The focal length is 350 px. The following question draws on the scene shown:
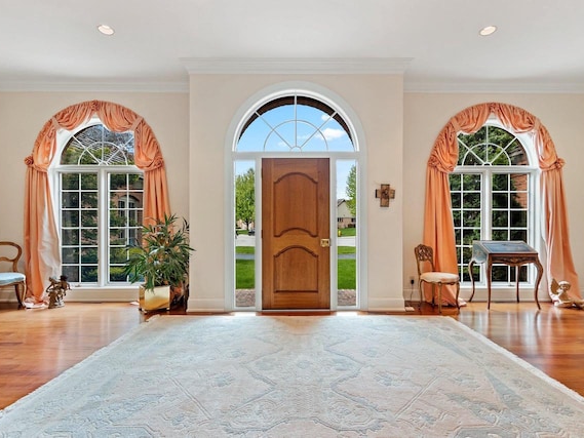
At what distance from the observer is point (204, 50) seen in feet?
14.3

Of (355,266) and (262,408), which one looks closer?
(262,408)

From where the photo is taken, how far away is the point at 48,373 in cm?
287

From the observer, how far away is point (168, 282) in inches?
187

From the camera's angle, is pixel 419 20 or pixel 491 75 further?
pixel 491 75

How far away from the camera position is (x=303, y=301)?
15.8ft

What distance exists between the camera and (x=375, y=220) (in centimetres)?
474

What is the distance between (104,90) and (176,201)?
1975mm

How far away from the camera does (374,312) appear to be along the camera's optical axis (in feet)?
15.3

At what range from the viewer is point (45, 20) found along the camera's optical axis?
12.0ft

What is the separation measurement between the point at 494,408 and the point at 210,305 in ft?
11.3

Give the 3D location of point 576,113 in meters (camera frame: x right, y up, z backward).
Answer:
(4.31, 1.60, -5.29)

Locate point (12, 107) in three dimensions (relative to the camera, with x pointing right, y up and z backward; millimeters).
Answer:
(-4174, 1673, -5330)

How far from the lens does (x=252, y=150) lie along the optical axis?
488cm

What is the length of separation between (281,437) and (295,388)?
58 cm

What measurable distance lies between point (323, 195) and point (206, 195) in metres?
1.58

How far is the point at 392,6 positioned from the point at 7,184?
577 centimetres

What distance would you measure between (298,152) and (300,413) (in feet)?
11.2

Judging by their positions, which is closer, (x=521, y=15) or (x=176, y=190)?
(x=521, y=15)

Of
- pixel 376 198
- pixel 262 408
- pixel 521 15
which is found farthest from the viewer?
pixel 376 198

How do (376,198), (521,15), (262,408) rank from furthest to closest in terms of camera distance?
1. (376,198)
2. (521,15)
3. (262,408)

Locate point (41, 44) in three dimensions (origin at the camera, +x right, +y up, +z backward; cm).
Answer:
(-295, 205, -419)

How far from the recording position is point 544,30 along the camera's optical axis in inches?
149
